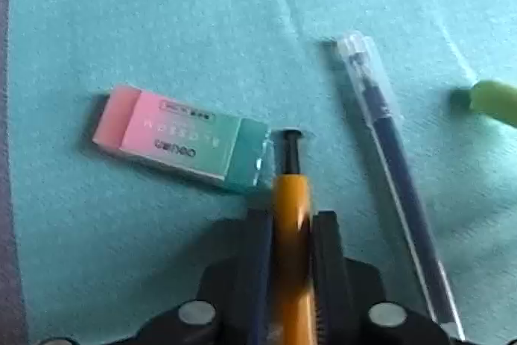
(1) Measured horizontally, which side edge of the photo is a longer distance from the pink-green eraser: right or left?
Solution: Right
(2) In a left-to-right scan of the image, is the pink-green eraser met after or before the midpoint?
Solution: Before
